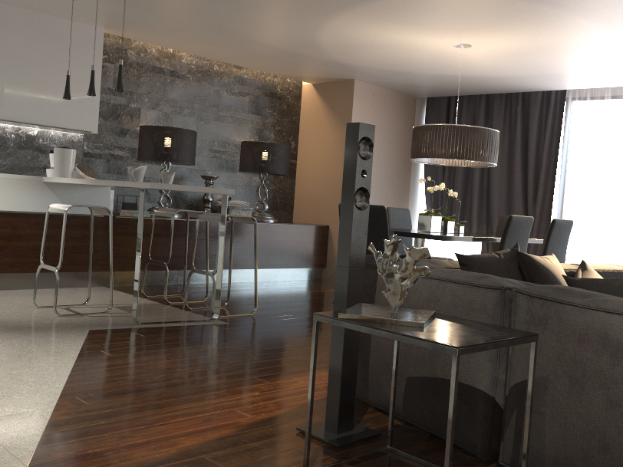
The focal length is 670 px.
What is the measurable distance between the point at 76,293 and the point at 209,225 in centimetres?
167

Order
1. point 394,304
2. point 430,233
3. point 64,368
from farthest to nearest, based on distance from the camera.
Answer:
point 430,233, point 64,368, point 394,304

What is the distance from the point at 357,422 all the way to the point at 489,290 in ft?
2.84

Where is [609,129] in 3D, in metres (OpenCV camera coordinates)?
(3.56, -1.24, 7.81)

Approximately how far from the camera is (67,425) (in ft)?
8.89

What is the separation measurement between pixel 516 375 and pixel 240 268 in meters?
5.45

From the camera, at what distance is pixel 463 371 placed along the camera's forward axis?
259 cm

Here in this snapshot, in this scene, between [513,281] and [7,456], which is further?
[513,281]

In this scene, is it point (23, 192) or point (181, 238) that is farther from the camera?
point (181, 238)

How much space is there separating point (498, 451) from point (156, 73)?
611 centimetres

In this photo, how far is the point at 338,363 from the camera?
8.91 ft

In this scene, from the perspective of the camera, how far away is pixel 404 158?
9074 millimetres

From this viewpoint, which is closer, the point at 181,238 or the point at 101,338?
the point at 101,338

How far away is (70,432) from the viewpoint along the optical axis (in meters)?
2.64

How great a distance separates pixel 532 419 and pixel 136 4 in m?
4.87

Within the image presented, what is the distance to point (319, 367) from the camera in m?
3.89

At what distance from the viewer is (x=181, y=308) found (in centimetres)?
564

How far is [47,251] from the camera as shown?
6.18 m

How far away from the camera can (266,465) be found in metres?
2.41

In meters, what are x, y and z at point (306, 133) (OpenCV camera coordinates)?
(-0.06, -1.30, 8.83)

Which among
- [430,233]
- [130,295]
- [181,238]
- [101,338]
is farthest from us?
[181,238]

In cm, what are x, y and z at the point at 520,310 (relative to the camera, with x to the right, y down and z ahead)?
(75, 28, 239)

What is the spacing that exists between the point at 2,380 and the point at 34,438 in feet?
2.74
